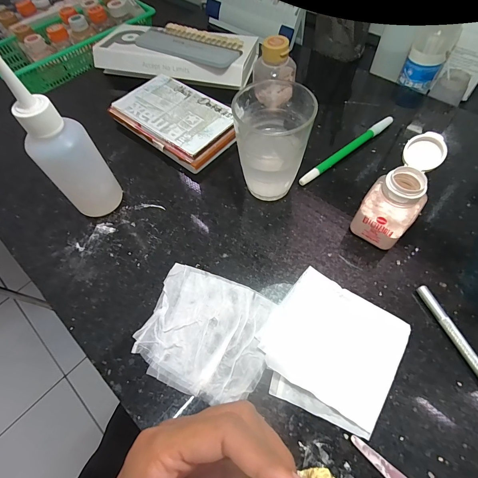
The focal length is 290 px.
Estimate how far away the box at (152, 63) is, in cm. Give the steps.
Edges: (94, 45), (253, 64)
True span parallel to the image plane ≈ 22.1 cm
Apparent span = √((253 − 94)² + (64 − 45)²) = 160 px
Distance = focal length × true span / apparent span = 290 × 22.1 / 160 = 40.1 cm
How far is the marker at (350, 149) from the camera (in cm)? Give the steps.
Edges: (299, 184), (392, 117)
True span parallel to the image plane ≈ 12.8 cm
Apparent span = √((392 − 299)² + (184 − 117)²) = 115 px
Distance = focal length × true span / apparent span = 290 × 12.8 / 115 = 32.3 cm
